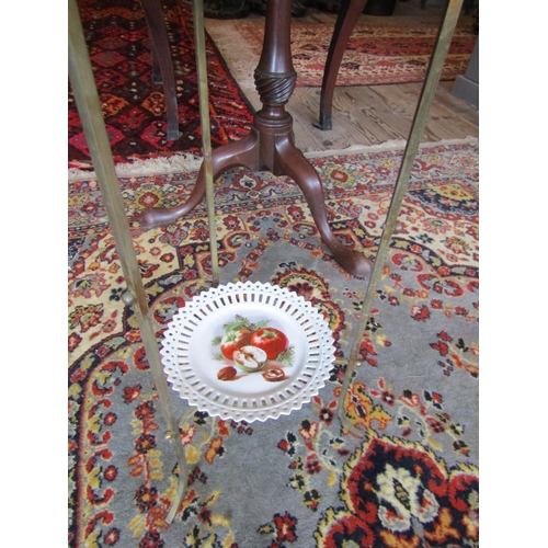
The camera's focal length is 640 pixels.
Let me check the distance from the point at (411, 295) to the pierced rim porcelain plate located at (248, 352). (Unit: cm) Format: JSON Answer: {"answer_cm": 35.6}
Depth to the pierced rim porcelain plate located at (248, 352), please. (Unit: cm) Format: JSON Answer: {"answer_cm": 81.4}
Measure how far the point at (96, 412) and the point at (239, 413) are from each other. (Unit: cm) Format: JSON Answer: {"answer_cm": 22.5}
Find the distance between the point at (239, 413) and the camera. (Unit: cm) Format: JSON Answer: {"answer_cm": 74.2}
